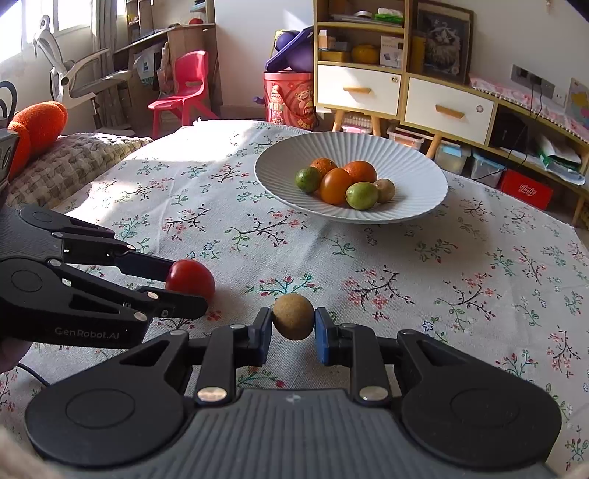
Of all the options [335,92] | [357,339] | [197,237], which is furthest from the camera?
[335,92]

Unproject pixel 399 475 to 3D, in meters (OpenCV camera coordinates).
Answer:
(0.018, 0.038, 0.032)

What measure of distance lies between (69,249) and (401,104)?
1149 millimetres

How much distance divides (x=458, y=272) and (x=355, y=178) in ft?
0.455

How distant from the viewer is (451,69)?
0.883 meters

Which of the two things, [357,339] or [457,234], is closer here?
[357,339]

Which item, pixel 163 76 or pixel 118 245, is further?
pixel 163 76

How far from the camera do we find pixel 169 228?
0.262 metres

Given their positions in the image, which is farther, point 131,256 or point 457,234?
point 457,234

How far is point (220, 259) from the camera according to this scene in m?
0.234

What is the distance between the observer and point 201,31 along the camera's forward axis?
1276 millimetres

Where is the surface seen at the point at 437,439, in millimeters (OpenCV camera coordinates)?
(28, 36, 38)

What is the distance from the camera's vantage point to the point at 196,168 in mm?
361

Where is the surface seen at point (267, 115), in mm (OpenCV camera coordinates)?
(-126, -677, 1250)

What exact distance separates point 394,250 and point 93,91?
5.949 ft

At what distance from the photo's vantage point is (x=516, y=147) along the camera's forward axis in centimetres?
79.3

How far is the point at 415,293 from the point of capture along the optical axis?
20.3 cm

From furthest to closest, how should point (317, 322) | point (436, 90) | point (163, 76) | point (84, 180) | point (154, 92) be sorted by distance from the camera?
point (154, 92) → point (163, 76) → point (436, 90) → point (84, 180) → point (317, 322)

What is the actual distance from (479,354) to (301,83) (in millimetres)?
1263

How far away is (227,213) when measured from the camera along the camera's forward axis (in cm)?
27.9

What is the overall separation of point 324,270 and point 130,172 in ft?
1.124

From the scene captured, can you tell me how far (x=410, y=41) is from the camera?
2.569 ft

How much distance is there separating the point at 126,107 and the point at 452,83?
6.932 feet
